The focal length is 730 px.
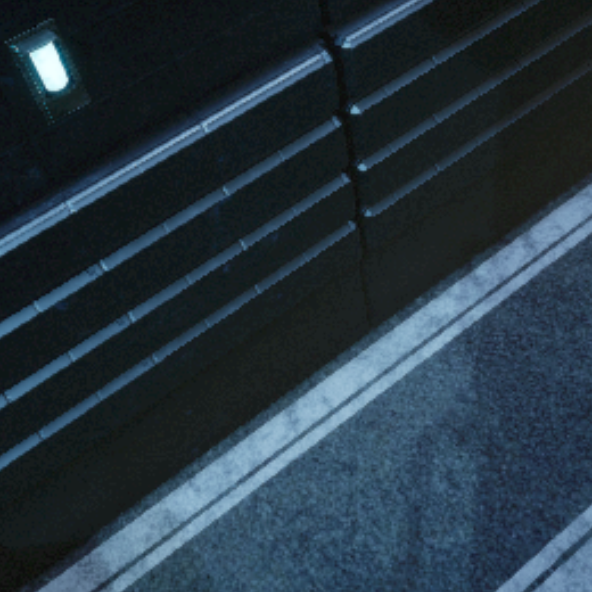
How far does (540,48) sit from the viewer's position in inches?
378

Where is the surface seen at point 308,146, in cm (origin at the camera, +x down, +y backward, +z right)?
(-170, -802, 13)

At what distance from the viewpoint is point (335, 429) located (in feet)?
37.9

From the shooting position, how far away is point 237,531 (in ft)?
35.9

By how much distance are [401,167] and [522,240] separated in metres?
4.34

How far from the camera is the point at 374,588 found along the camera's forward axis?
34.0 ft

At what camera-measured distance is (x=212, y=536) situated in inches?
432

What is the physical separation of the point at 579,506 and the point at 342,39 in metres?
6.88

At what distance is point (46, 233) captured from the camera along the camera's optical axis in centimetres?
663

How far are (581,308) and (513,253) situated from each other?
1371 millimetres

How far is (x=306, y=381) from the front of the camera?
39.4ft

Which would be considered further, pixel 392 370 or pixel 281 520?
pixel 392 370

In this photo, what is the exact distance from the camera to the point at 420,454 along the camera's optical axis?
11.2 meters

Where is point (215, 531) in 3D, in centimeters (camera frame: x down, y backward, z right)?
(311, -1100, -117)

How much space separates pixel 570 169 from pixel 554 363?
3.48m

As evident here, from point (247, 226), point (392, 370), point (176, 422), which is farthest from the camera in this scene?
point (392, 370)

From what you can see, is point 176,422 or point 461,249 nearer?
point 176,422

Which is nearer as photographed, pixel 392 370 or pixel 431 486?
pixel 431 486

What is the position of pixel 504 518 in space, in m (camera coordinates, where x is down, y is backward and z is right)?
(2.71, -10.60, 2.66)

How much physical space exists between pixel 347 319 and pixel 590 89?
5083 millimetres

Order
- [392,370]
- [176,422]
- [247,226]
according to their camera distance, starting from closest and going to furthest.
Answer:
[247,226] < [176,422] < [392,370]

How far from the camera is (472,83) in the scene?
358 inches

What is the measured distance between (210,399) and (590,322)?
5923 millimetres
